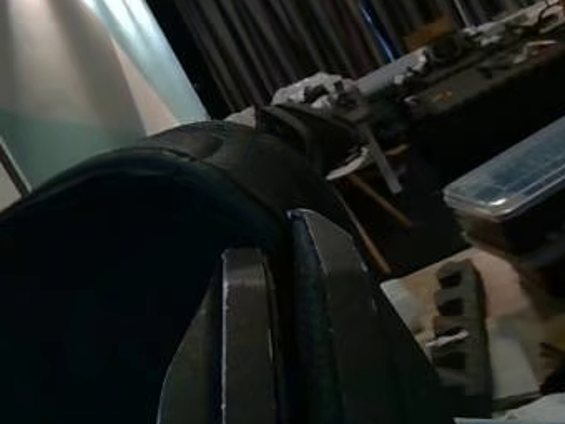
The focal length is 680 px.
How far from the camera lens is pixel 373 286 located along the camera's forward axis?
8.9 centimetres

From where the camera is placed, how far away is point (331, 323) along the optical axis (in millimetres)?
81

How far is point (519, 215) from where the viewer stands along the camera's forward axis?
1.951 ft

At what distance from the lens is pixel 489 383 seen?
1.661ft

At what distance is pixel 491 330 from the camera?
585 mm

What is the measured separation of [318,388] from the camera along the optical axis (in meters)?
0.077

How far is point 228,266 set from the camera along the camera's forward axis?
0.301 ft

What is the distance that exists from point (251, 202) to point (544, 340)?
47.9cm

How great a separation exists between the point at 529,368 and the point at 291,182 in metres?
0.435

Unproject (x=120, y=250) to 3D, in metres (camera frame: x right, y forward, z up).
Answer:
(-0.033, 0.137, -0.008)

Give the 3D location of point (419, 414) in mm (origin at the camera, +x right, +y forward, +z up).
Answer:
(14, 74, -21)

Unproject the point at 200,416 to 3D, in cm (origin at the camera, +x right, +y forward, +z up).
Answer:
(-0.9, 7.4, -2.2)

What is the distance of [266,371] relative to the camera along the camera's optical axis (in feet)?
0.247

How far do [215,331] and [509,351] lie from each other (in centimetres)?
49.9

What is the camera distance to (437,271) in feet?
2.308

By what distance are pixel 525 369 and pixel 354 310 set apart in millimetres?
466
